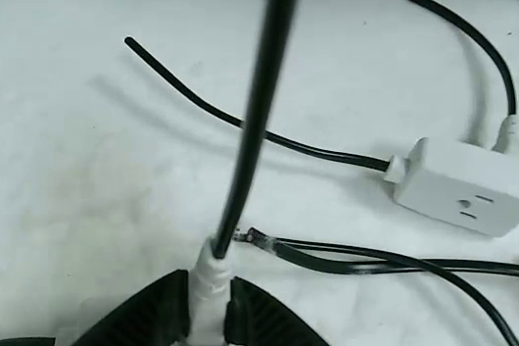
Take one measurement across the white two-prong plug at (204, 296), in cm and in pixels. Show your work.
Actual span: about 1.2 cm
Edge pixels: (188, 295), (229, 299)
Span in pixels = sqrt((229 - 188)^2 + (299 - 295)^2) = 41 px
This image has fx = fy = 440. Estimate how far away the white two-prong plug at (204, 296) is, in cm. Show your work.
Depth = focal length * actual span / span in pixels = 440 * 1.2 / 41 = 12.9 cm
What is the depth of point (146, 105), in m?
0.235
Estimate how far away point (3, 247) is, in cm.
18.5
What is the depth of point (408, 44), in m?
0.265
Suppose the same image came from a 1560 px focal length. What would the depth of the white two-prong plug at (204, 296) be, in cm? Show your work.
Depth = focal length * actual span / span in pixels = 1560 * 1.2 / 41 = 45.7 cm
